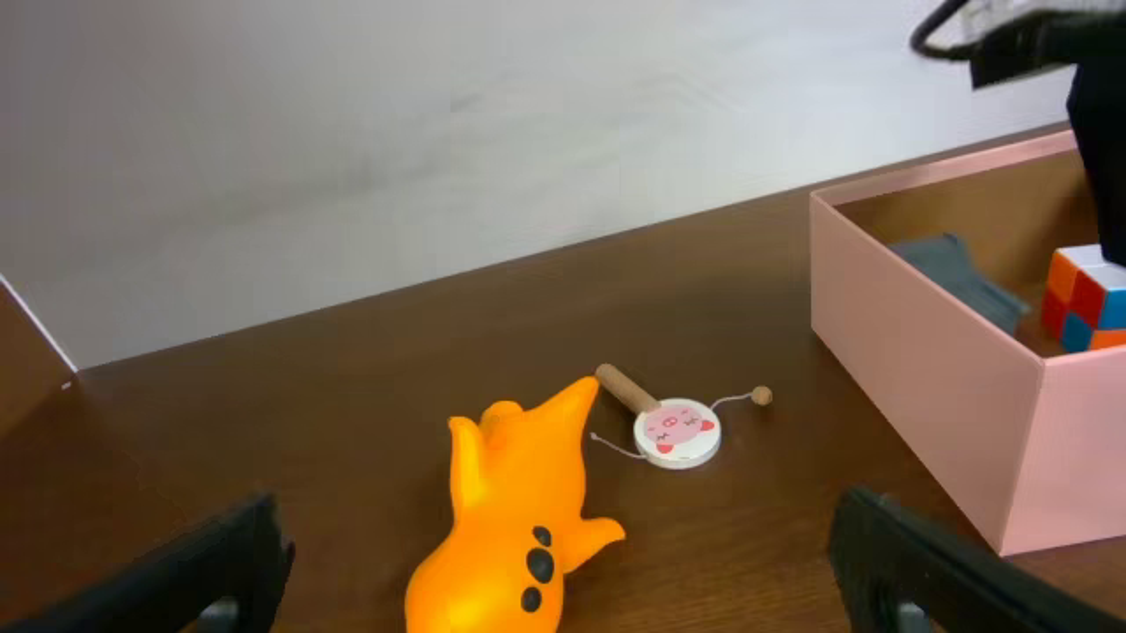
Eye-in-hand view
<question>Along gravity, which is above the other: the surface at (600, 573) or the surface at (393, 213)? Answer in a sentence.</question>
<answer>The surface at (393, 213) is higher.</answer>
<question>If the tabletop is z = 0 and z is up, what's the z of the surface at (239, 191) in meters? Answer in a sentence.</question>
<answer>Its height is 0.145 m.</answer>
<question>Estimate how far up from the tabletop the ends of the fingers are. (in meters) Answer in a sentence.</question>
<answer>The drop is 0.170 m.</answer>
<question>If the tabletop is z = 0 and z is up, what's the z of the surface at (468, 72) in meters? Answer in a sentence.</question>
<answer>Its height is 0.194 m.</answer>
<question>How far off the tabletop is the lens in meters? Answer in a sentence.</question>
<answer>The camera is at 0.245 m.</answer>
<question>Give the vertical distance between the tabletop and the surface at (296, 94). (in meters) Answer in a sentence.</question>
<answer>It's 0.216 m up.</answer>
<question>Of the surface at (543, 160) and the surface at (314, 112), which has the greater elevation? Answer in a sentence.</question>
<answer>It's the surface at (314, 112).</answer>
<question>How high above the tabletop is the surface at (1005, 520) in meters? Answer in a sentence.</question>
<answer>Its height is 0.018 m.</answer>
